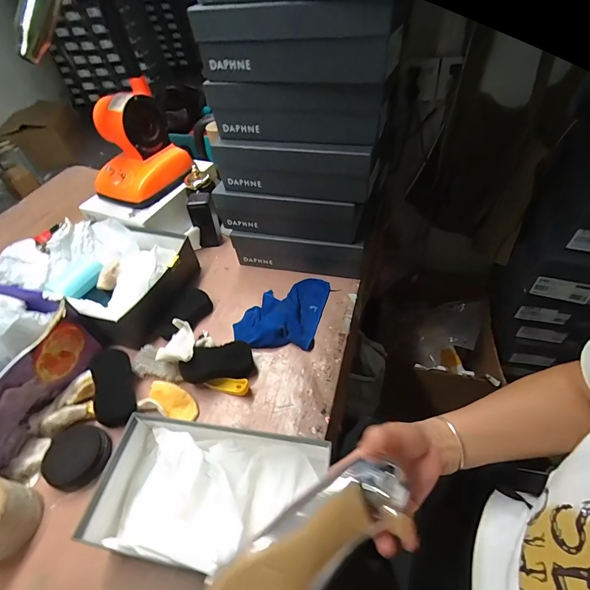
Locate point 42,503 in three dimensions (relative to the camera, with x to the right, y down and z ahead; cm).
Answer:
(-37.8, 31.3, 50.3)

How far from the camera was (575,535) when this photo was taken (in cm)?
23.1

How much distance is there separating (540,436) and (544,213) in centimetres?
59.2

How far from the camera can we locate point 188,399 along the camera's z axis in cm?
58.2

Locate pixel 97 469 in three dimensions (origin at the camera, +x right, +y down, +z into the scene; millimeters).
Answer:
(-312, 275, 529)

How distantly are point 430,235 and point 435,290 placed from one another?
172mm

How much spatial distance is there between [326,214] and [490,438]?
44.3 cm

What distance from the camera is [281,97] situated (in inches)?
21.48

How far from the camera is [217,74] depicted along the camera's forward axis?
0.529 metres

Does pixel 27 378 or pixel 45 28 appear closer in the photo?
pixel 27 378

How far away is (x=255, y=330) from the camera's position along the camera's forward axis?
65.4 cm

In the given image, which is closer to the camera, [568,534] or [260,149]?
[568,534]

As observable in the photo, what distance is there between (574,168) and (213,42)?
75.2cm

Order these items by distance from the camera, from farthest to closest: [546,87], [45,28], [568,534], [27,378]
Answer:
[546,87] > [45,28] > [27,378] > [568,534]

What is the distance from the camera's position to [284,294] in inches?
28.88

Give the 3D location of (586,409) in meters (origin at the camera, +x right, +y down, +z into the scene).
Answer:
(0.313, 0.123, 0.360)

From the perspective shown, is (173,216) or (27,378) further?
(173,216)

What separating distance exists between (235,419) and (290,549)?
326 mm

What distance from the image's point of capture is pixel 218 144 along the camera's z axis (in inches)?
24.19

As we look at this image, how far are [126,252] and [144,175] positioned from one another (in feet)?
0.621

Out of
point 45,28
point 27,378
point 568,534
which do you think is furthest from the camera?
point 45,28

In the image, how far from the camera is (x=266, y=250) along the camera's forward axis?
74.1 cm

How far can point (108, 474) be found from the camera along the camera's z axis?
1.469 feet
